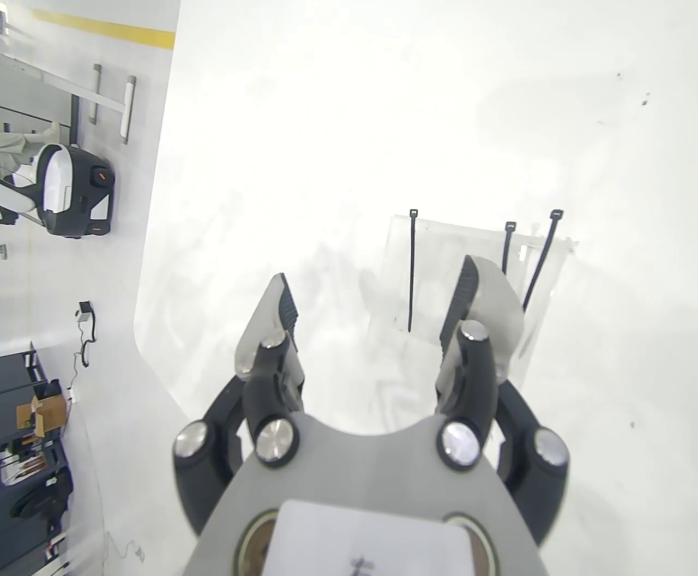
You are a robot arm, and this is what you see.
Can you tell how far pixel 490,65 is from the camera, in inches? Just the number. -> 6.3
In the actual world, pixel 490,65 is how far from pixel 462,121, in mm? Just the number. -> 36
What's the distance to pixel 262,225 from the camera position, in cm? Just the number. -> 27.1
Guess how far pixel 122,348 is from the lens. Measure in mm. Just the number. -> 2230
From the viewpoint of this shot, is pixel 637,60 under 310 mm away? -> yep
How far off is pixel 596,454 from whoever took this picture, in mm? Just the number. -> 143
